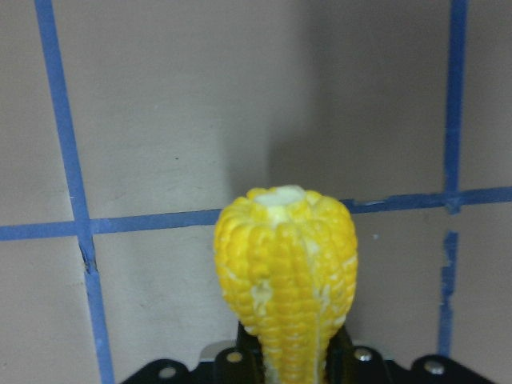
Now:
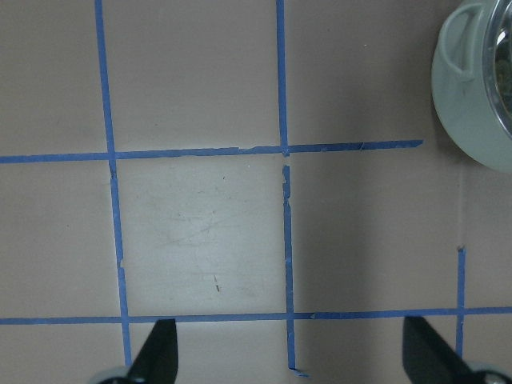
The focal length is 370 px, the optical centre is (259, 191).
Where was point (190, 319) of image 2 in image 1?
out of view
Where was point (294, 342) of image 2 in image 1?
out of view
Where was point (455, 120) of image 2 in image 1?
out of view
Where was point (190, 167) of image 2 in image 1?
hidden
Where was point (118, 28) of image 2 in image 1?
out of view
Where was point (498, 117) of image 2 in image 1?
out of view
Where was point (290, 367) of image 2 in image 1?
out of view
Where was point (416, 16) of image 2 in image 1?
out of view
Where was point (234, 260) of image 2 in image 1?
out of view
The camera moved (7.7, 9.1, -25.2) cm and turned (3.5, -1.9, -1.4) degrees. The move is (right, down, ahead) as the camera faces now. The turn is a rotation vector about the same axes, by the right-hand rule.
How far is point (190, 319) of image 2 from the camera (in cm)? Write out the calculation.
In image 1: out of view, so can't triangulate
Depth by eye ~ 54.0 cm
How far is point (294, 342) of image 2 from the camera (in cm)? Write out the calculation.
In image 1: out of view, so can't triangulate
Depth by eye ~ 53.9 cm
